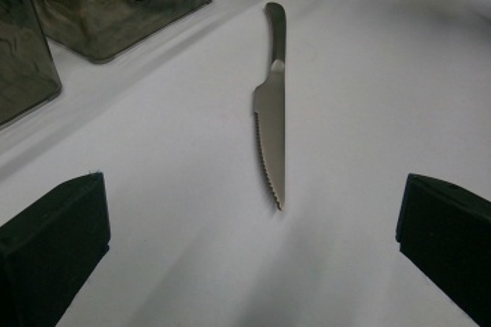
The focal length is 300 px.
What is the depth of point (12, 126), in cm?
16.9
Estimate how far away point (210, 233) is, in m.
0.14
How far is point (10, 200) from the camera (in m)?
0.14
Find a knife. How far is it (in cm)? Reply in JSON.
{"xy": [269, 91], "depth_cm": 21.0}
